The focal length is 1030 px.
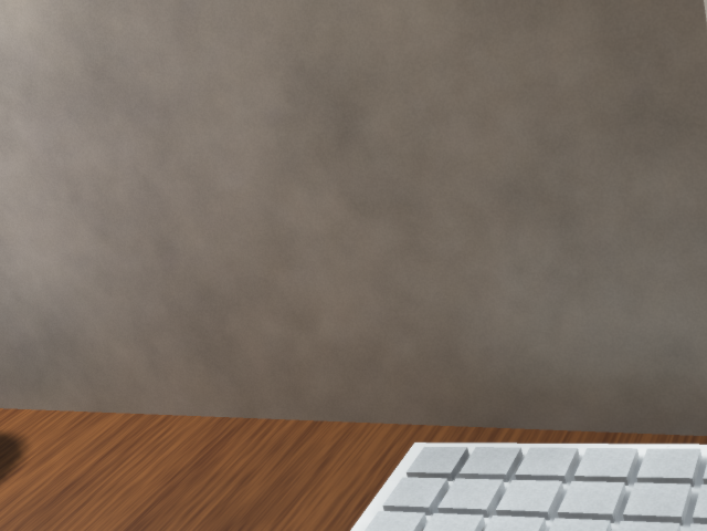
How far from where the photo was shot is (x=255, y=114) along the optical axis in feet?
1.263

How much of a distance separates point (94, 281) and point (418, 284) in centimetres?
16.6

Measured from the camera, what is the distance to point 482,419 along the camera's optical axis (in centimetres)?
38.7

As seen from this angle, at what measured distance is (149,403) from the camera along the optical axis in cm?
48.0

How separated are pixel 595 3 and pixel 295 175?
132 mm

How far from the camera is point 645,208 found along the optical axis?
323 mm

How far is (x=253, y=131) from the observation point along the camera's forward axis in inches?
15.30

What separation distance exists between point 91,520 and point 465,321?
0.536 feet

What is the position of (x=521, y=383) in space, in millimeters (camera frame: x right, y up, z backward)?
(61, -43, -372)

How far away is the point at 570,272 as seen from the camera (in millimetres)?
345

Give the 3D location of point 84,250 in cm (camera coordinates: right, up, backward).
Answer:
(-11.9, 0.7, -46.1)

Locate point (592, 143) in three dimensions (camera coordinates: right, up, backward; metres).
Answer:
(0.076, 0.039, -0.323)

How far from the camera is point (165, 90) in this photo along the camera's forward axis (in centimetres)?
40.2

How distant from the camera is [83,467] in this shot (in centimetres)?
44.6

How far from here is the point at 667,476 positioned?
29.6 centimetres
